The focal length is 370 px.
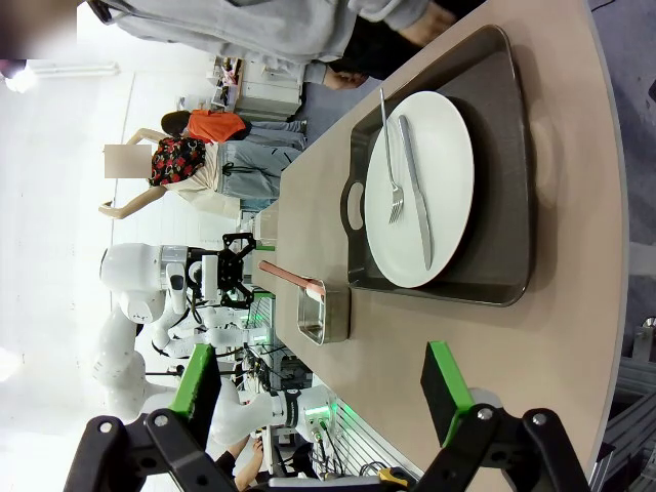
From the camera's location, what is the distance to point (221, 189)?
1.926 meters

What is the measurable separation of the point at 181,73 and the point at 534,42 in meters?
5.716

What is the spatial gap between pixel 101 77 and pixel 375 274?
5681mm

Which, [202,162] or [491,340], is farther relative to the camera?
[202,162]

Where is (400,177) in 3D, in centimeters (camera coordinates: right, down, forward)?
(10.1, -10.7, 51.6)

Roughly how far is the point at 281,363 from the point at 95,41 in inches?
191.32

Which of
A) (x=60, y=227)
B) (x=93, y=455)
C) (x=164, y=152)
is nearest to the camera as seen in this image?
(x=93, y=455)

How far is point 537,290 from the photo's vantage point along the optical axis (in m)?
0.303

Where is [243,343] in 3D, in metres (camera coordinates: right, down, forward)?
(-0.549, 0.582, 2.295)

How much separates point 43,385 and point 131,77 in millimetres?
4628

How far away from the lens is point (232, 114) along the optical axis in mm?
4079

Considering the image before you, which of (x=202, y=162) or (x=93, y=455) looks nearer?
(x=93, y=455)

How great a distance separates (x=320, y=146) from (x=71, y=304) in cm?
489.1

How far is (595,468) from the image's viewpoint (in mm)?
226

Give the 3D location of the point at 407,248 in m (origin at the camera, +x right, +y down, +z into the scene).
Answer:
(0.105, -0.006, 0.493)

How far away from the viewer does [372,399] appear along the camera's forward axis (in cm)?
59.2

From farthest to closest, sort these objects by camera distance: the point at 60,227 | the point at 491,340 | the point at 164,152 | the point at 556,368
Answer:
the point at 60,227
the point at 164,152
the point at 491,340
the point at 556,368

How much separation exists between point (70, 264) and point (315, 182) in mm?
4783

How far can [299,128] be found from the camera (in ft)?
14.831

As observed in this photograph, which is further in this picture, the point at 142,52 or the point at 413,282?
the point at 142,52

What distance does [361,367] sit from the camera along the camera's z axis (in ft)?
2.100

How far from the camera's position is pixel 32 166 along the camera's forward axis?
3906mm

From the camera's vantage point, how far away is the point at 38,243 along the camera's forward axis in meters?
3.978
